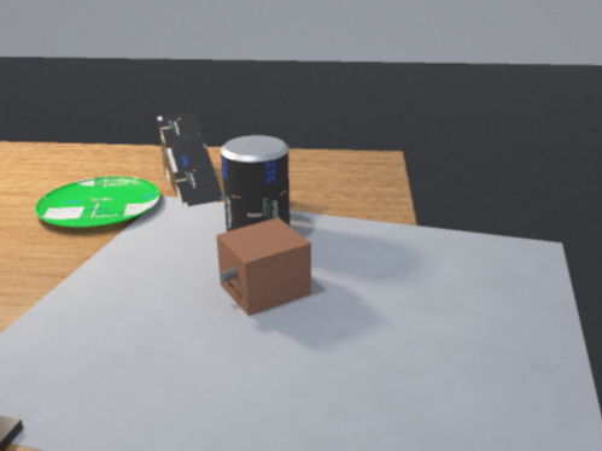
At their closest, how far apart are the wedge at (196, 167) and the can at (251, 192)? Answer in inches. 2.8
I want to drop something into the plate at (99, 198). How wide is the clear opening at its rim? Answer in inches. 5.8
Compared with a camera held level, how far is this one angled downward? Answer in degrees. 27
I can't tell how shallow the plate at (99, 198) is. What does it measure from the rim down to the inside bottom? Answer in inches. 0.3
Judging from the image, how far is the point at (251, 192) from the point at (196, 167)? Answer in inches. 7.7
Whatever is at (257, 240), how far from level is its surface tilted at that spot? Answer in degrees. 0
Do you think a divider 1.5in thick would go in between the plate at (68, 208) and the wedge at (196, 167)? nope
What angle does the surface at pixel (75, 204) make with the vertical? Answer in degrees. 90
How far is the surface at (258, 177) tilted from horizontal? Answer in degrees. 90
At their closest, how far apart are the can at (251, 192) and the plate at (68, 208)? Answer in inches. 4.3
